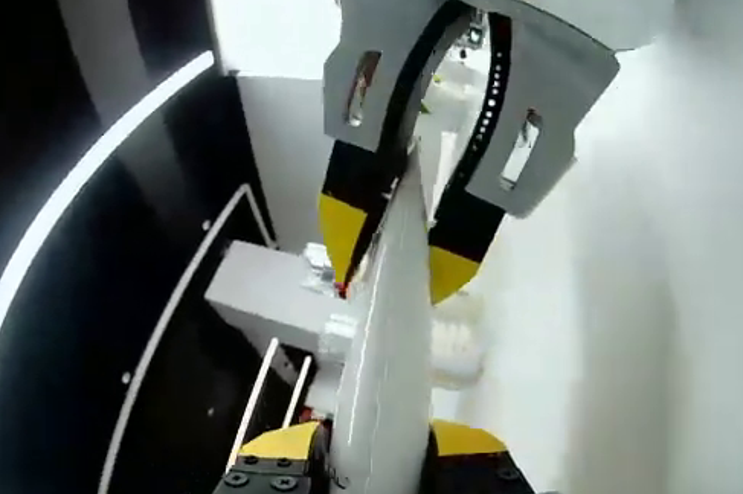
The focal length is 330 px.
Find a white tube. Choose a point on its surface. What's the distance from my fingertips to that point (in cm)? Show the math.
Where the fingertips would meet: pixel (357, 401), depth ≈ 12.4 cm
White tube: pixel (380, 433), depth ≈ 8.5 cm
Ahead = object depth - fingertip depth = 8.5 - 12.4 = -3.9 cm
Right of the fingertips ≈ 0.7 cm
Down from the fingertips ≈ -0.6 cm
Total distance = sqrt(ahead^2 + right^2 + down^2) = sqrt((-3.9)^2 + 0.7^2 + (-0.6)^2) = 4.0 cm
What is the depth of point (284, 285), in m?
2.971
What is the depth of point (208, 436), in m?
3.375
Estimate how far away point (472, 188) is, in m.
0.110
